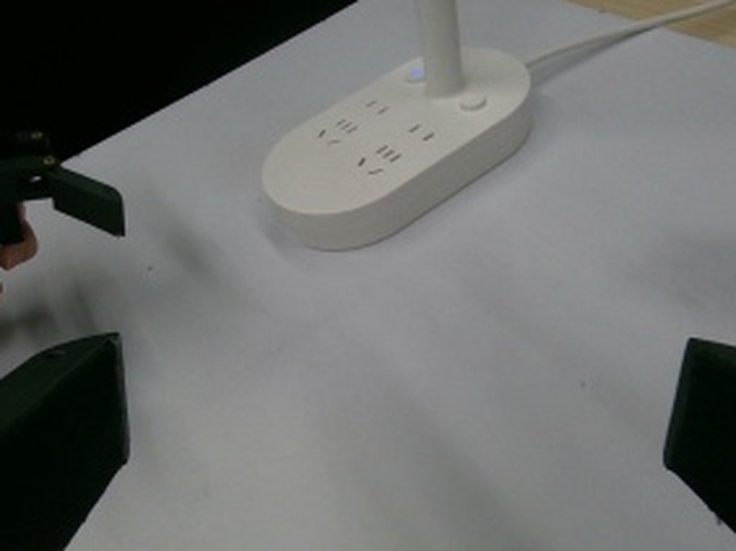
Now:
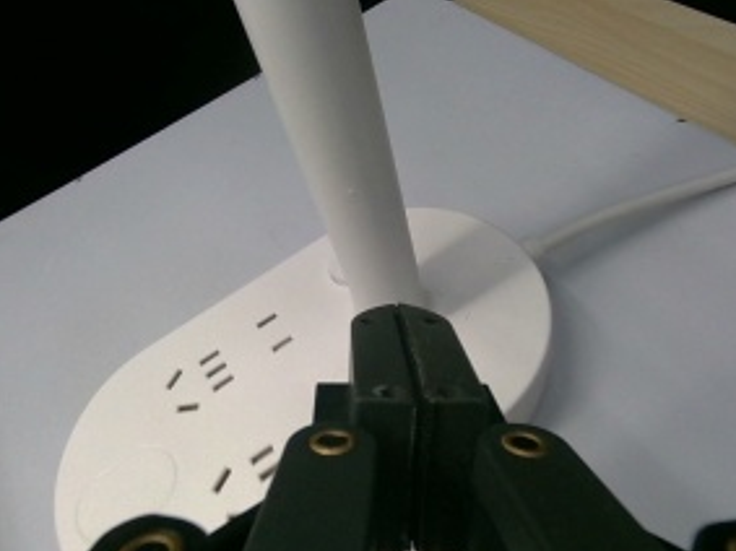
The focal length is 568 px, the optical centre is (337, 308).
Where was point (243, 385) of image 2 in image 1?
[364, 129]
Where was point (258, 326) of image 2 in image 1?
[367, 106]
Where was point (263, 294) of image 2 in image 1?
[368, 93]
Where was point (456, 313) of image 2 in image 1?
[480, 83]
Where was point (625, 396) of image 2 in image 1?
[574, 127]
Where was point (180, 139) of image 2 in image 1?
[277, 56]
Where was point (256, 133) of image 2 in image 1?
[332, 47]
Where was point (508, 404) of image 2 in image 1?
[512, 110]
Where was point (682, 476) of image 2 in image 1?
[605, 150]
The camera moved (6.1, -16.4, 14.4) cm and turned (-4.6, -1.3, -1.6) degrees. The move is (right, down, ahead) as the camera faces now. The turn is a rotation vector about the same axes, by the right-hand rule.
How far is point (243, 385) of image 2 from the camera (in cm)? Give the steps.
Same point in image 1: (364, 129)
Lens distortion: small
With the camera's turn undone = (364, 129) rotated by (4.6, 1.3, 1.6) degrees = (384, 78)
Shift in y = 78 - 385 = -307 px
Pixels from centre = 78 - 308 = -230 px
Depth = (focal length × move down - pixels from centre × move ahead) / shift = (568 × (-16.4) - (-230) × 14.4) / (-307) = (-9315.2 - (-3312)) / (-307) = -6003.2 / (-307) = 19.6 cm
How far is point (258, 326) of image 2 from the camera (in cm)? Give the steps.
Same point in image 1: (367, 106)
Lens distortion: small
With the camera's turn undone = (367, 106) rotated by (4.6, 1.3, 1.6) degrees = (388, 54)
Shift in y = 54 - 326 = -272 px
Pixels from centre = 54 - 308 = -254 px
Depth = (focal length × move down - pixels from centre × move ahead) / shift = (568 × (-16.4) - (-254) × 14.4) / (-272) = (-9315.2 - (-3657.6)) / (-272) = -5657.6 / (-272) = 20.8 cm
